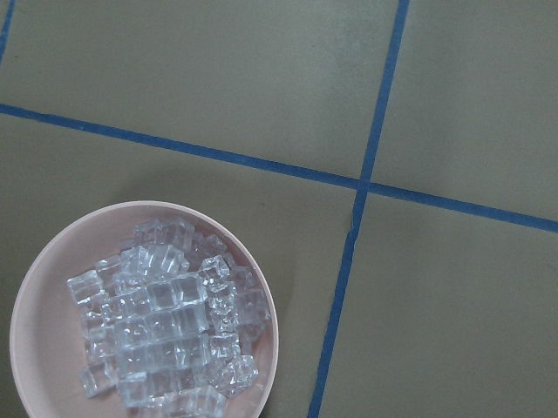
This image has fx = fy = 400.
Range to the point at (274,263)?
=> I'd estimate 38.5 cm.
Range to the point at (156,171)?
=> I'd estimate 40.3 cm.
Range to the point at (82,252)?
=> I'd estimate 33.5 cm.
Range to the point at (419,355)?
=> I'd estimate 36.7 cm.
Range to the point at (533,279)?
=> I'd estimate 36.5 cm.
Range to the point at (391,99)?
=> I'd estimate 38.9 cm.
